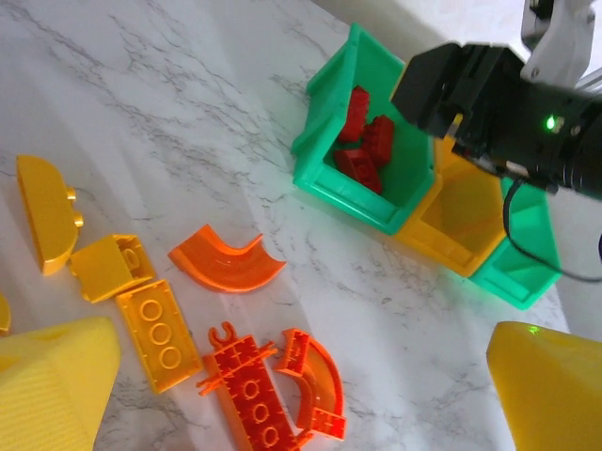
**To crop this photo so the long red-orange brick @ 249,390 stays in but the small yellow block @ 107,268 is cut off, which side should I trim from, right or left?**
left

**If the camera were pointing due south, would the small yellow block @ 107,268 be east or west of the long red-orange brick @ 249,390?**
east

**If the curved orange brick @ 226,268 is tapped gently on its right side as the camera sees it, so it shifts a bit, are the yellow half-round brick @ 42,221 and the curved orange brick @ 226,268 closer together or further apart afterwards?**
closer together

**Suppose the yellow half-round brick @ 42,221 gets flicked horizontally so it crosses the whole picture before leaving. Does it go left or right?**
right

